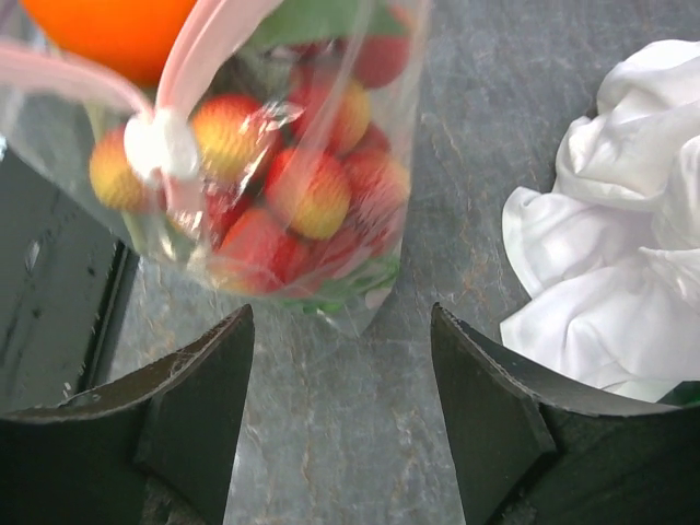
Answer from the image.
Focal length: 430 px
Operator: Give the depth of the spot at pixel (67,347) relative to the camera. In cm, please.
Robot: 34.1 cm
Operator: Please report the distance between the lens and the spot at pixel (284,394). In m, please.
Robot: 0.357 m
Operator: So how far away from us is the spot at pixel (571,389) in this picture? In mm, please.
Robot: 81 mm
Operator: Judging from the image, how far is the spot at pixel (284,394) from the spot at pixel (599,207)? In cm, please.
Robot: 33.2 cm
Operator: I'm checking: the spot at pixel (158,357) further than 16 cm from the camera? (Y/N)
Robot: Y
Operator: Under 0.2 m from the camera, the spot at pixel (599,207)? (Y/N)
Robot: N
